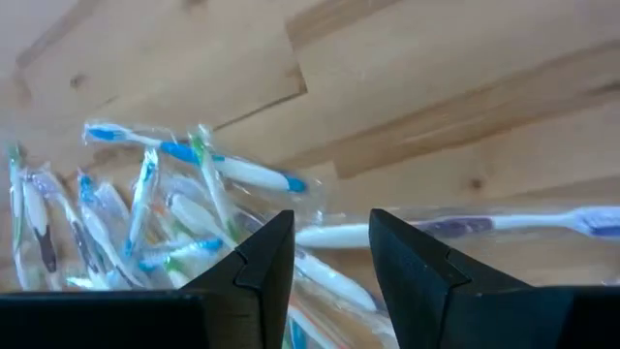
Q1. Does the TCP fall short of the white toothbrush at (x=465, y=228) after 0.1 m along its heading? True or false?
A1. false

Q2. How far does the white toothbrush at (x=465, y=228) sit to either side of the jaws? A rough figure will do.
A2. 0.08 m right

